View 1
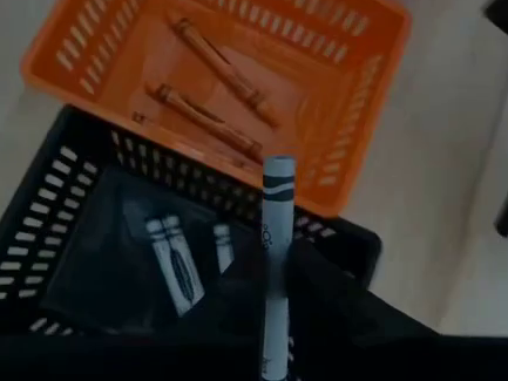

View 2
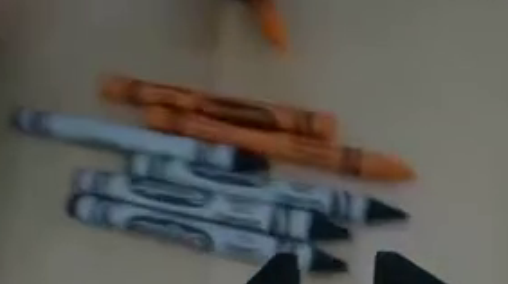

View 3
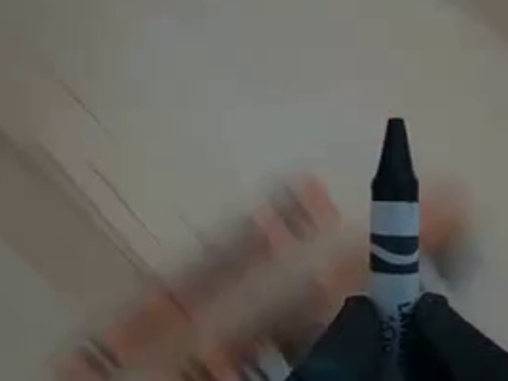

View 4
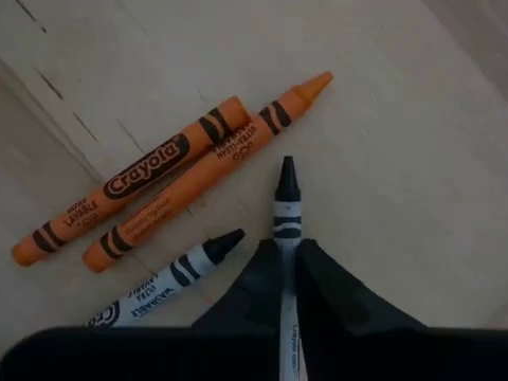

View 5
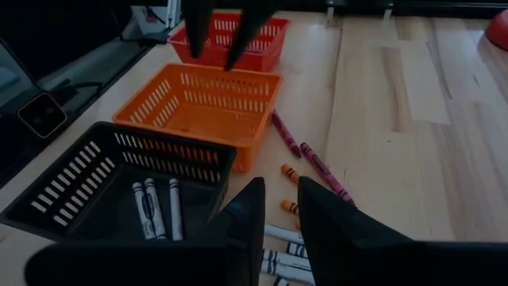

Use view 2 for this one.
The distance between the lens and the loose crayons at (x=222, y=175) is 0.190 m.
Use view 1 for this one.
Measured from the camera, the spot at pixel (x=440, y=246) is 0.236 m away.
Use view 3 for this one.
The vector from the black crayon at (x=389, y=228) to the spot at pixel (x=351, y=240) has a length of 0.062 m.
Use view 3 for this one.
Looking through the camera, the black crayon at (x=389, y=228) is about 0.097 m away.
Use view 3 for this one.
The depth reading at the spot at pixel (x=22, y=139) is 0.181 m.
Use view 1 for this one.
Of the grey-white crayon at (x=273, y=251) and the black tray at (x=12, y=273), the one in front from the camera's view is the grey-white crayon.
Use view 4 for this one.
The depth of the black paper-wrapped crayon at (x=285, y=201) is 0.096 m.
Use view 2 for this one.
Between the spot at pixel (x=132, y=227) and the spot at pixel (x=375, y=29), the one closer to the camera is the spot at pixel (x=132, y=227).
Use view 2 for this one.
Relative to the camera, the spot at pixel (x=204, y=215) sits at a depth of 0.185 m.
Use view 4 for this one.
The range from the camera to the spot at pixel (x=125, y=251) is 0.098 m.
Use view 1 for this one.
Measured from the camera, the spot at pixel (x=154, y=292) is 0.199 m away.
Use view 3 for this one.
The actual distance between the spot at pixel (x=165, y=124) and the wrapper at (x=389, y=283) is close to 0.096 m.
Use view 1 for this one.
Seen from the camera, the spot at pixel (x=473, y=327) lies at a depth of 0.233 m.
